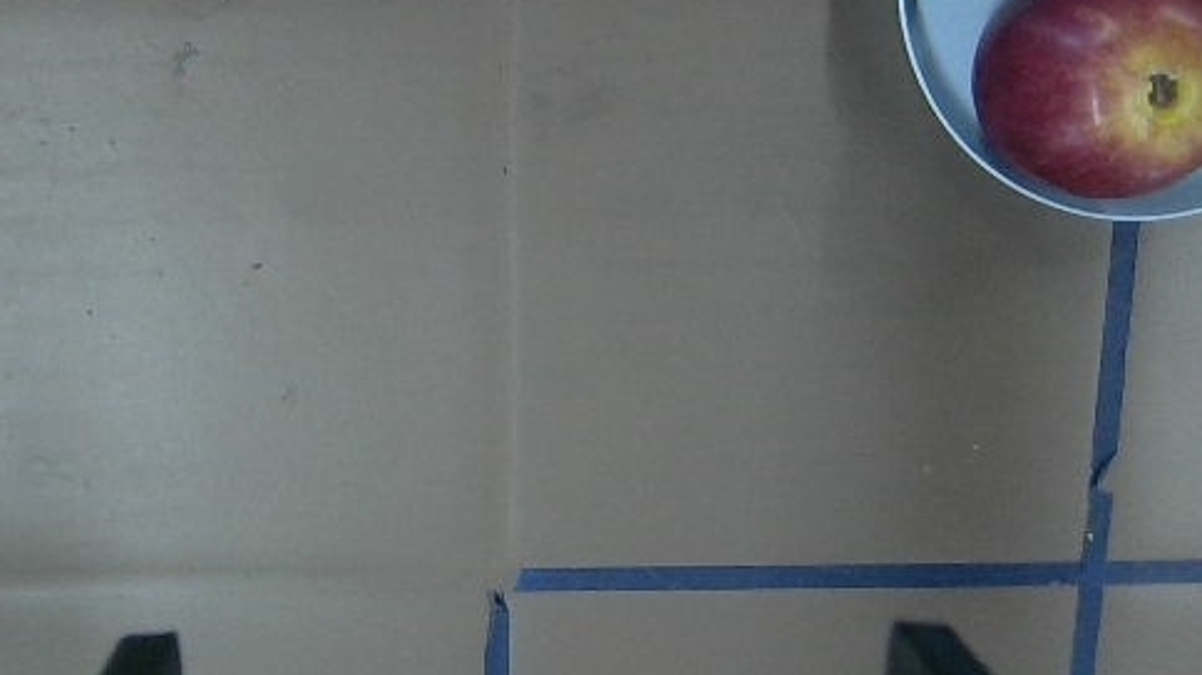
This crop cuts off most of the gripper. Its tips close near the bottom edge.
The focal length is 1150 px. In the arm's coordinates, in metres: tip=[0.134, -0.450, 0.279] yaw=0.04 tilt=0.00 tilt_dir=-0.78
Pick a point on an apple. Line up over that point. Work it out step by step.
Apple: pixel (1101, 68)
Where the gripper would land: (479, 319)
Gap right in the image: about 0.193 m
Gap up in the image: about 0.087 m
Image right, in the arm's axes = (cos(yaw), sin(yaw)) = (cos(0.04), sin(0.04)) = (0.999, 0.040)
Image up, in the arm's axes = (-sin(yaw), cos(yaw)) = (-0.040, 0.999)
Move = gap right * image right + gap up * image up = 0.193 * (0.999, 0.040) + 0.087 * (-0.040, 0.999) = (0.189, 0.095) m
New position = tip + move = (0.134, -0.450) + (0.189, 0.095) = (0.323, -0.355) m
Length of the move = sqrt(0.189^2 + 0.095^2) = 0.212 m
Lined up to begin with (within 0.02 m)? 0.212 >= 0.02, so no
